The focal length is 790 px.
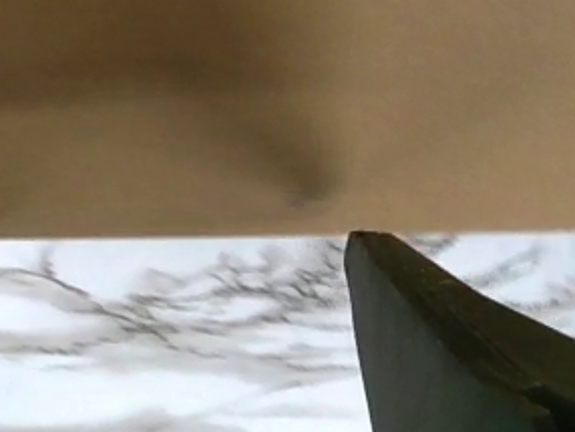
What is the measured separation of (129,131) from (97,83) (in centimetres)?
1.4

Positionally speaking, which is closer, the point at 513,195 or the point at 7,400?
the point at 513,195

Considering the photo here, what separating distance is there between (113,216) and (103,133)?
0.027 metres

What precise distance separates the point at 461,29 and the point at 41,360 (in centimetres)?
14.7

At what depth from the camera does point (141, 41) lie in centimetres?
12.6

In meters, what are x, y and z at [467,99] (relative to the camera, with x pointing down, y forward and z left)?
(-0.022, 0.149, -0.033)

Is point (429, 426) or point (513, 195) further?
point (513, 195)

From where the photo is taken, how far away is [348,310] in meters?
0.214

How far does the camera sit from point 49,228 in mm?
165

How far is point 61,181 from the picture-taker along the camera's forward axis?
15.3 cm

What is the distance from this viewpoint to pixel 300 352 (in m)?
0.231

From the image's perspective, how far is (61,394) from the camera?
236 mm

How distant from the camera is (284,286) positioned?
20.0cm

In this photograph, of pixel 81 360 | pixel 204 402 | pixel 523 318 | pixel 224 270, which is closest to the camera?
pixel 523 318

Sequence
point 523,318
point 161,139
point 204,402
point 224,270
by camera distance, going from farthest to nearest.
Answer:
point 204,402
point 224,270
point 161,139
point 523,318

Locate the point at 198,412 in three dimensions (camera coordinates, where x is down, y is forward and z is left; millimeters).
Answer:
(63, 258, 29)

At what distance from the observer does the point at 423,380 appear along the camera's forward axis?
0.110 m

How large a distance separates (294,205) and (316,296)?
0.144ft

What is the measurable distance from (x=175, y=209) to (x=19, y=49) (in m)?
0.053

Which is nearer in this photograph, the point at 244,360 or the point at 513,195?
the point at 513,195

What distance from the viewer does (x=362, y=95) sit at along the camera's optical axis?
0.144m

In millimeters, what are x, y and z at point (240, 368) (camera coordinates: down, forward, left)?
(45, 235, 14)

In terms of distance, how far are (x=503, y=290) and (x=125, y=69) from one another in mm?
127
